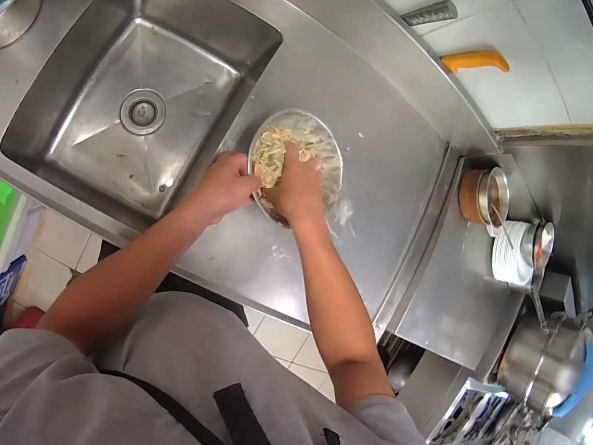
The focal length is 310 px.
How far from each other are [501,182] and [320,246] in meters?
0.65

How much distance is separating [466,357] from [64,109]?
1.54 meters

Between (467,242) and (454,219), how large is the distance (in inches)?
4.03

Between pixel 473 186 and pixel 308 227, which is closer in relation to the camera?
pixel 308 227

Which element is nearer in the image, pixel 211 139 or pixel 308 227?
pixel 308 227

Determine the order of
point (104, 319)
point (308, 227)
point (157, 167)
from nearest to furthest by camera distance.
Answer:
point (104, 319) < point (308, 227) < point (157, 167)

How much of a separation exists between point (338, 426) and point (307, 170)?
0.35 m

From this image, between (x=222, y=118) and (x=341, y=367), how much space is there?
0.61m

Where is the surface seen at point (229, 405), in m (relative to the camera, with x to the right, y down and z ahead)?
(-0.048, 0.145, 0.213)

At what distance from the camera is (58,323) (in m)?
0.26

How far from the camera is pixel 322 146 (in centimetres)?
54.6

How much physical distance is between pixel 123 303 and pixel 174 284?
0.608 ft

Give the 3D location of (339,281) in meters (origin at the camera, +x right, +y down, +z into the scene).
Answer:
(0.059, 0.079, 0.416)

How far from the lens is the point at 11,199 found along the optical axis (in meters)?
0.59

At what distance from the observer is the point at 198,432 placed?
187mm

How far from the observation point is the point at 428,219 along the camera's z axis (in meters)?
0.75

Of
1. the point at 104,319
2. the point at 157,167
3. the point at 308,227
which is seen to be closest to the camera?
the point at 104,319

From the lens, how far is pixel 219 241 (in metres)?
0.54

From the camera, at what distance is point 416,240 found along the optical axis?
0.74 m

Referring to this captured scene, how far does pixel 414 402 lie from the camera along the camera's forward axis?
1.19m

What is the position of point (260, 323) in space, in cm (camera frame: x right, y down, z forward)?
(-16.6, 49.0, 146.3)

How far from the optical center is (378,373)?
1.180 feet
